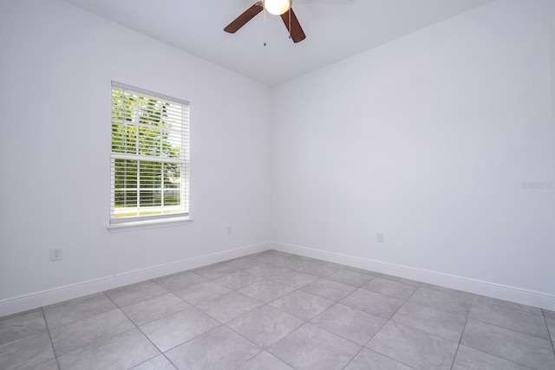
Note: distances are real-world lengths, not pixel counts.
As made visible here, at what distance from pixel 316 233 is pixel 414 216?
4.64ft

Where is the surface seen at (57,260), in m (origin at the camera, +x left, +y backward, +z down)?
(2.08, -2.39, 0.71)

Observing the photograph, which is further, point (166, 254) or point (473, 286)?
point (166, 254)

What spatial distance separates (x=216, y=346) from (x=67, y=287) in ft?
5.70

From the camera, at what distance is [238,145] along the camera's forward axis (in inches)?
158

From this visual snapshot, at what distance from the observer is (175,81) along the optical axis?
326cm

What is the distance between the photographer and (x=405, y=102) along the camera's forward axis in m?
3.05

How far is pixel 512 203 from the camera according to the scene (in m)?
2.41

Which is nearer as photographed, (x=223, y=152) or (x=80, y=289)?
(x=80, y=289)

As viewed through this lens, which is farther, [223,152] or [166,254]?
[223,152]

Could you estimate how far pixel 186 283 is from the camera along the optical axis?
9.39 feet

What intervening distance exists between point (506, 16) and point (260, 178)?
351 centimetres

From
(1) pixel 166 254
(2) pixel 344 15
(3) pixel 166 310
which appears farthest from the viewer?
(1) pixel 166 254

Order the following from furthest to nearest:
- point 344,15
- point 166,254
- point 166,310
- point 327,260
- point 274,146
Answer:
point 274,146
point 327,260
point 166,254
point 344,15
point 166,310

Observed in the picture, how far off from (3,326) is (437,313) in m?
3.52

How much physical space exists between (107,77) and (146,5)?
837 mm

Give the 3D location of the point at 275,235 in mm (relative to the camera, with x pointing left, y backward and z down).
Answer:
(38, -4484, 892)

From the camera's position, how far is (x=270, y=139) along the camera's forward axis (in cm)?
457

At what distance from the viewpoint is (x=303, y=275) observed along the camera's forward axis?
10.4ft

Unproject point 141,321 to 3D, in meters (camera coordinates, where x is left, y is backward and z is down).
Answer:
(1.10, -2.04, 1.11)

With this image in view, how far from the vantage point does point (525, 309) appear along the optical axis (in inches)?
88.4

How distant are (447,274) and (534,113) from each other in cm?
175

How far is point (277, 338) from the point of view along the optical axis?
1827 mm
